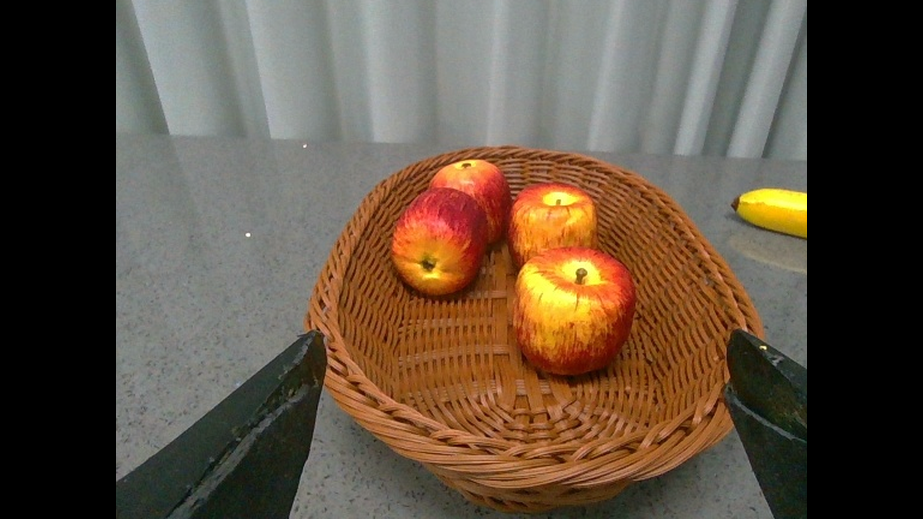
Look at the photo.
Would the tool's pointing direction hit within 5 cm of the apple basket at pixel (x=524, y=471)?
no

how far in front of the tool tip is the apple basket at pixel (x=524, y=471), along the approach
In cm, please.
It's 2.6 cm.

